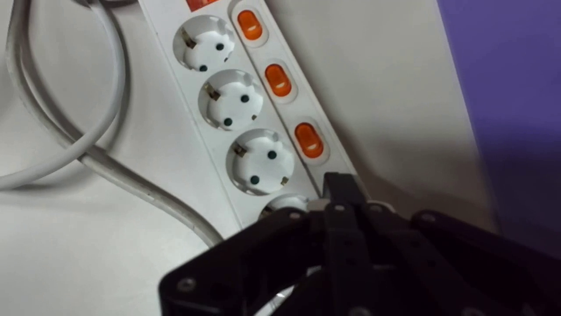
From the camera's point of view, which is nearer: the surface at (316, 273) or the surface at (526, 213)? the surface at (316, 273)
whether the surface at (424, 206) is farther from the viewer than the surface at (56, 52) no
Camera-to-surface at (452, 47) range? No need to be exact. Spell it out. two hundred twenty-five millimetres
